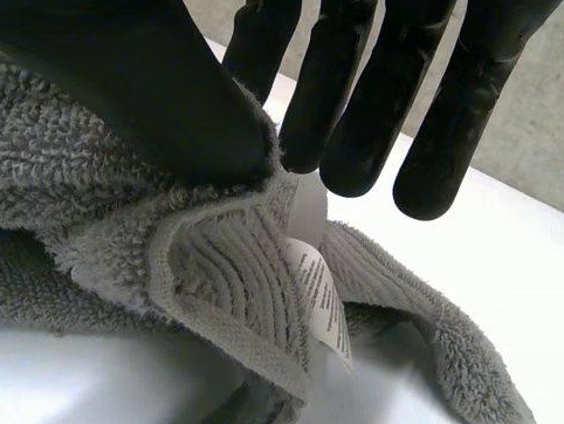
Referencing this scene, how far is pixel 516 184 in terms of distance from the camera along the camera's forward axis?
61.9 centimetres

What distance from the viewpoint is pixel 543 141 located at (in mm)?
589

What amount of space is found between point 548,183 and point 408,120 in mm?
201

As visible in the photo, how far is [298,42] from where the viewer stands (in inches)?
27.78

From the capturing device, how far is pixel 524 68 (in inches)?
22.68

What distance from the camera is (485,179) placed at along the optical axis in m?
0.603

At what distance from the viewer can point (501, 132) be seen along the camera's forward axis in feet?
1.999

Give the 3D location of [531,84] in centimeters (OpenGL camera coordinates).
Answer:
(31.7, 16.1, -57.7)

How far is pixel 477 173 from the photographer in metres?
0.615

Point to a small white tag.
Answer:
(322, 299)

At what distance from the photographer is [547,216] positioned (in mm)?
570

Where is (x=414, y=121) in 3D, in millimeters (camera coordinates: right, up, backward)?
(191, 130, -659)
